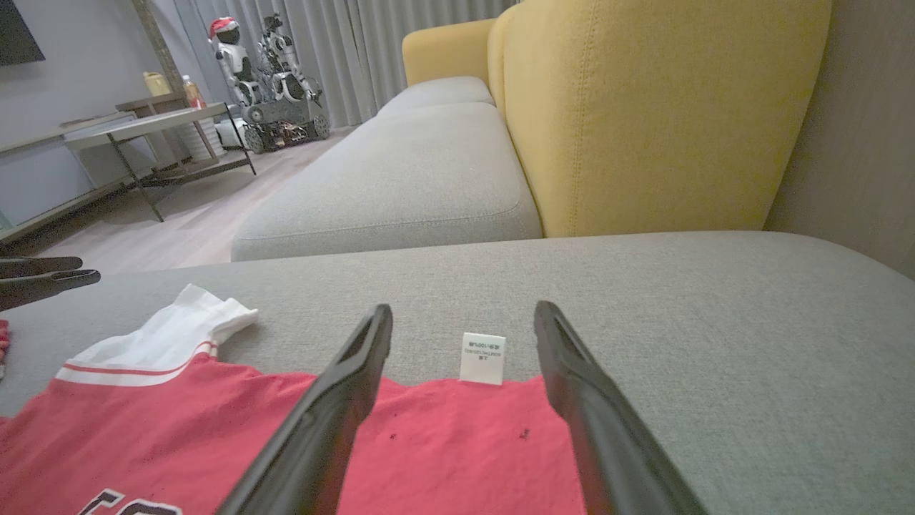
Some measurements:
Looking at the picture, what's the actual width of the white care tag (mm)? Number only. 27
How far do you reckon the table is from the yellow backrest (mm)? Number only. 2181
whats closer to the camera the white care tag or the yellow backrest white care tag
